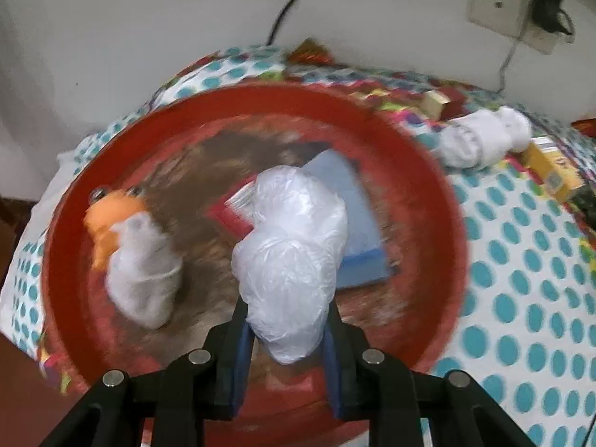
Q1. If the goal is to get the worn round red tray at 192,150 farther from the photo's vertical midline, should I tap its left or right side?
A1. right

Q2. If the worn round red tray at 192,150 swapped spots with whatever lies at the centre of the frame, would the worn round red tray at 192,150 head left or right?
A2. right

